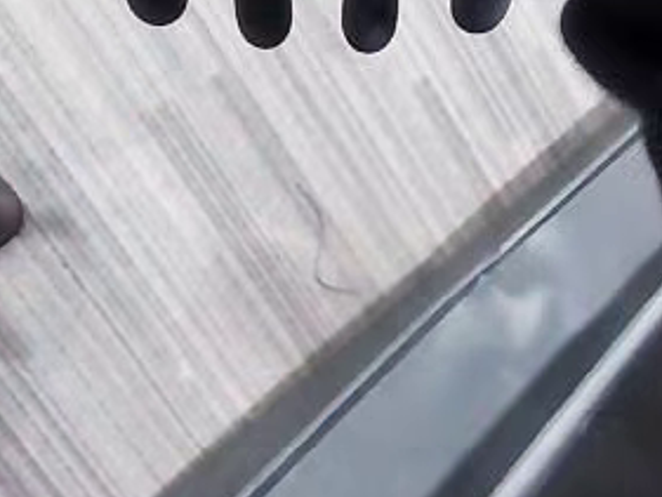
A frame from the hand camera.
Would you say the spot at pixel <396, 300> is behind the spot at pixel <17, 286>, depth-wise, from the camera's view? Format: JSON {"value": true}
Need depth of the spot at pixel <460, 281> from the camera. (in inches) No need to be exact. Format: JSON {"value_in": 23}
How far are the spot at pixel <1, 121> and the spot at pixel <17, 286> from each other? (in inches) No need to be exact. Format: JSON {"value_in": 5}
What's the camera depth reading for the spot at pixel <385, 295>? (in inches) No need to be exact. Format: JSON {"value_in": 28}
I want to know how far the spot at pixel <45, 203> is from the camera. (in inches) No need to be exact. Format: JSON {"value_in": 23}
